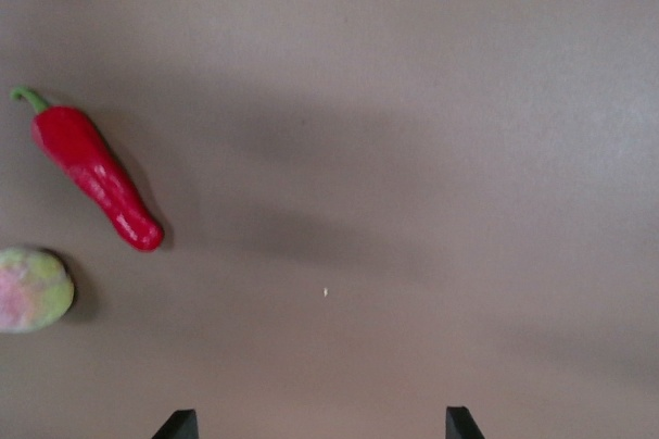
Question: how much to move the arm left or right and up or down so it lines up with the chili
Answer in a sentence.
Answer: Depth aside, aligning with the chili needs a move of 19.2 centimeters left and 10.9 centimeters up.

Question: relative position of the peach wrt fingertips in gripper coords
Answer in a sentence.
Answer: The three-part move needed to put the fingertips on the peach is 26.9 centimeters left, 1.3 centimeters up and 21.0 centimeters forward.

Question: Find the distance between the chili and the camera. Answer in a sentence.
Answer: The camera depth at the chili is 33.7 centimeters.

